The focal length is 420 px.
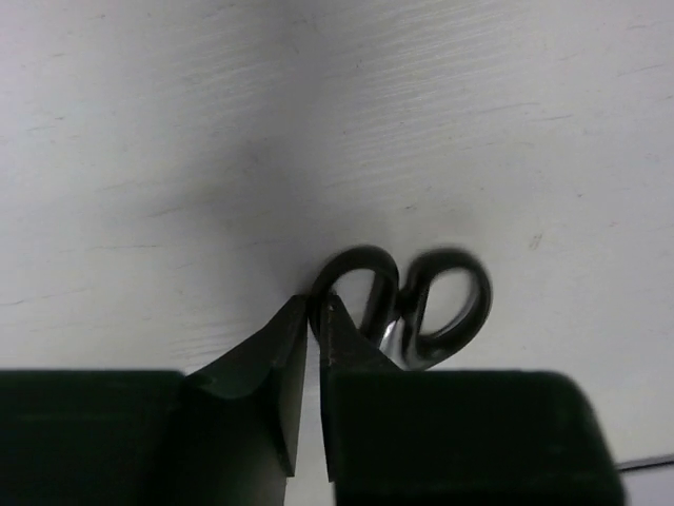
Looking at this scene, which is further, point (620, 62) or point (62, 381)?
point (620, 62)

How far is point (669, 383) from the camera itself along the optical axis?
0.669 ft

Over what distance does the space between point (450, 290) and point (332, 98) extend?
8.2 cm

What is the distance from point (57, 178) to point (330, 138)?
0.250 ft

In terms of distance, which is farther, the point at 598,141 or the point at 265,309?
the point at 265,309

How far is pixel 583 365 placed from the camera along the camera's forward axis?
0.19 meters

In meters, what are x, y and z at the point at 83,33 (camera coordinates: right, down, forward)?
(-0.055, -0.051, 0.092)

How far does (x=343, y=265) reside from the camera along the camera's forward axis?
0.14 meters

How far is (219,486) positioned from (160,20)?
0.10 meters

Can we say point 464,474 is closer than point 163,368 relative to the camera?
Yes

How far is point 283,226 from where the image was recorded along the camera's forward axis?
0.13m

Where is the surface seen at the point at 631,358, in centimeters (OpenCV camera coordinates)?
(13.9, 4.7, 18.8)

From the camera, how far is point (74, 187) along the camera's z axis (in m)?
0.12

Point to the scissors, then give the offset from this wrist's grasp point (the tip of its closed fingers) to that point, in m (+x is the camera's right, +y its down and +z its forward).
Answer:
(392, 306), offset (0.028, 0.001, -0.002)

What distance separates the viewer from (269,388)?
70 millimetres

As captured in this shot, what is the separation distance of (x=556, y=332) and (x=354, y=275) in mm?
95

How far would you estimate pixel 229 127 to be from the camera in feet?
0.35

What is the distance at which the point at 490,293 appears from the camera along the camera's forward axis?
15.1 centimetres
